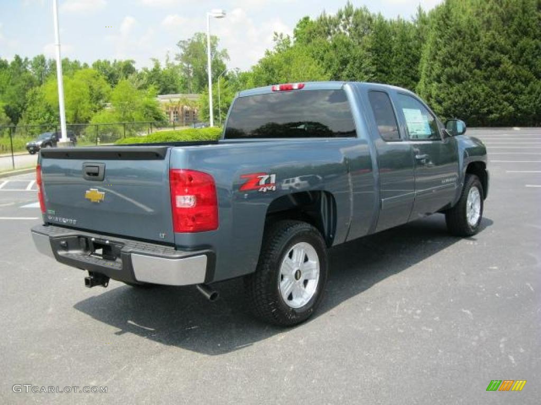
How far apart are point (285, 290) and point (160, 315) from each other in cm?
115

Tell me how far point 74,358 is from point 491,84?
43.0 meters

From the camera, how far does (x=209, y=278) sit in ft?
11.3

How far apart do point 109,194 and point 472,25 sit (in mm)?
44228

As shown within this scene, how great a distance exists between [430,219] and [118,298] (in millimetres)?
5161

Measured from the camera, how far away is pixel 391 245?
658cm

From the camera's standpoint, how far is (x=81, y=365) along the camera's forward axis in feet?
11.5

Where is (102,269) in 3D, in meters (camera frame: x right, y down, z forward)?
(-1.18, 0.48, 3.67)

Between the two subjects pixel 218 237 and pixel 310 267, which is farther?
pixel 310 267

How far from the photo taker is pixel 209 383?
321 cm

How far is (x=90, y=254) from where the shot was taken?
3.87 metres

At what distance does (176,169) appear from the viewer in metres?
3.27

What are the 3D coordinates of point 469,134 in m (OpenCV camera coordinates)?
(12.55, -4.28, 32.81)

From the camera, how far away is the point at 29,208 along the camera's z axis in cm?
1020

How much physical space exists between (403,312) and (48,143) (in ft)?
105

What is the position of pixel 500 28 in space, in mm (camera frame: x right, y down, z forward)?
(18206, -13849, 41250)

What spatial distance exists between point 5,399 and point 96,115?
41.5 m

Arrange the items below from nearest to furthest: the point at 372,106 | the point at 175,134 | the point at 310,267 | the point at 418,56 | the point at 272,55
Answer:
1. the point at 310,267
2. the point at 372,106
3. the point at 175,134
4. the point at 272,55
5. the point at 418,56

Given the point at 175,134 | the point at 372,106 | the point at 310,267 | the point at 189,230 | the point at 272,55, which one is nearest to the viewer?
the point at 189,230

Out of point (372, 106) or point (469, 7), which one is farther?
point (469, 7)

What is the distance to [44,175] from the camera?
4.22 m

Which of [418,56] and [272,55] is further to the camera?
[418,56]

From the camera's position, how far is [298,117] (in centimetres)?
515
